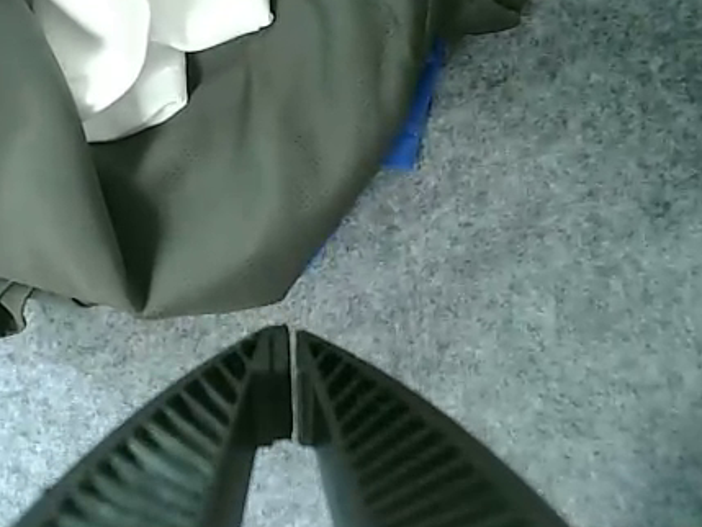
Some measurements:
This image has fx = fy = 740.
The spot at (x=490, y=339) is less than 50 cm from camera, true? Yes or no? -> Yes.
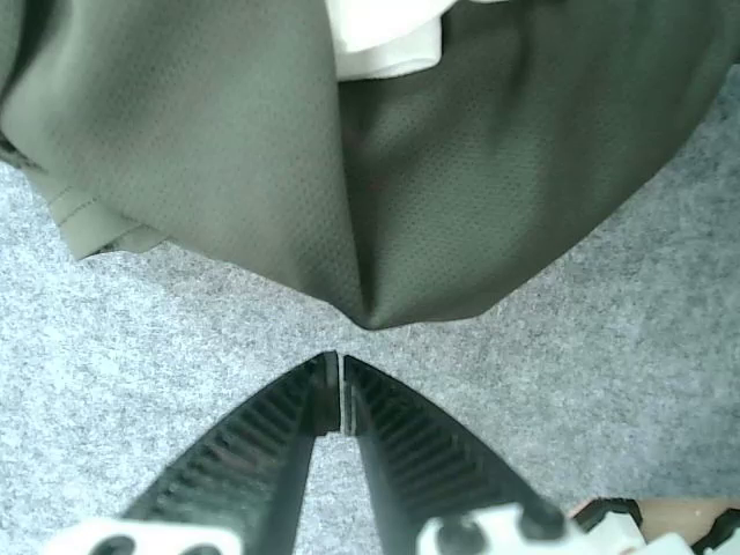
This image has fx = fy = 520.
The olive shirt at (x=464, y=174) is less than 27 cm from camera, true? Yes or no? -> Yes.
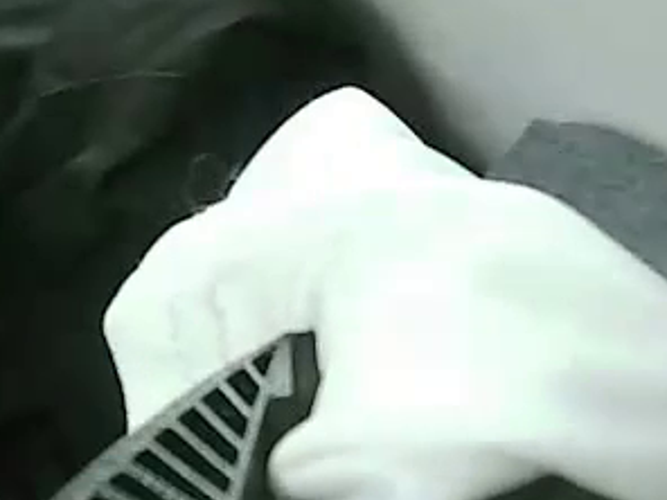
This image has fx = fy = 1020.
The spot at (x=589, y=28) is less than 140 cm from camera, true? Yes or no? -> Yes.
